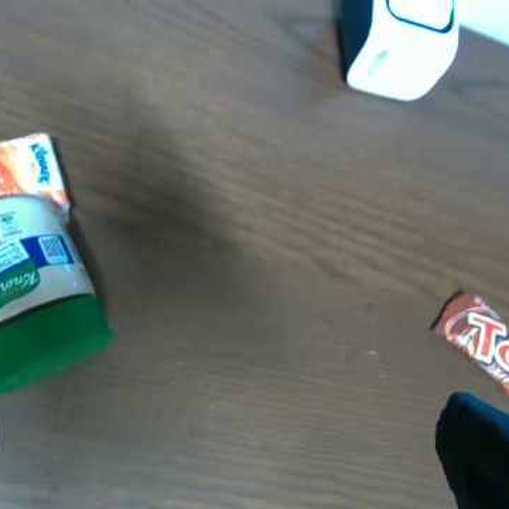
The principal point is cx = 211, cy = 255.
<question>Could you work out the 3D offset from the gripper's fingertips to the green lid? Three numbers please, in millimetres, along the camera axes: x right, y down, z forward.</question>
<answer>(-77, 6, 114)</answer>
<question>What move, in millimetres along the camera axes (x right, y down, z forward), would bring the gripper's fingertips exactly to the red snack pack?</question>
<answer>(201, 21, 258)</answer>
